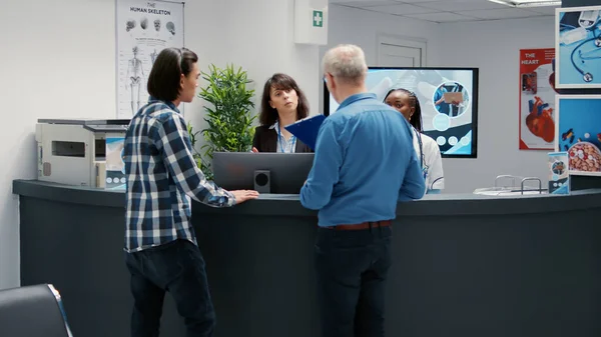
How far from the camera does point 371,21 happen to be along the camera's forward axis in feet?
27.7

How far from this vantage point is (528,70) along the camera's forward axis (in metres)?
9.18

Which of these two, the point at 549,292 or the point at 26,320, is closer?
the point at 26,320

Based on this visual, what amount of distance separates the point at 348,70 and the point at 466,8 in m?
5.74

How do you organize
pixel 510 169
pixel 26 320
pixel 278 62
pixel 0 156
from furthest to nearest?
1. pixel 510 169
2. pixel 278 62
3. pixel 0 156
4. pixel 26 320

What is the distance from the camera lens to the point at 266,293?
352cm

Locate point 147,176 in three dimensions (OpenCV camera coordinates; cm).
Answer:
(-59, 3, 305)

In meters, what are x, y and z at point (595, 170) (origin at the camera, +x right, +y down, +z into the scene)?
(1.50, 0.01, 4.04)

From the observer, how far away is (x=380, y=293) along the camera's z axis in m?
3.17

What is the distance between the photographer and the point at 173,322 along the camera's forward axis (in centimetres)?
366

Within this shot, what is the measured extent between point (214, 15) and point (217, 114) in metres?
0.79

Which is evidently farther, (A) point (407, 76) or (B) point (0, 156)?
(A) point (407, 76)

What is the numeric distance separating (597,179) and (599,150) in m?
0.15

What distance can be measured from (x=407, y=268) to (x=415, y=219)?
0.22m

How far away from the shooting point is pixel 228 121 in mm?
5988

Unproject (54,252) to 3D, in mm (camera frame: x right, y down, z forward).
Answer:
(-1285, 440, 4141)

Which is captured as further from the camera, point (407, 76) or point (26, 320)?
point (407, 76)

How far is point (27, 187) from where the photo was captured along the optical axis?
433 cm

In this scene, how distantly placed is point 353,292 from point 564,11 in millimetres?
2030

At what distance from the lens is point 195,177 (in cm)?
303

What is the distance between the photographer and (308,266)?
346 centimetres

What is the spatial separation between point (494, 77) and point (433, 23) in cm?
99

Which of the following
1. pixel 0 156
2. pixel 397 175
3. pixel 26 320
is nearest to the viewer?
pixel 26 320
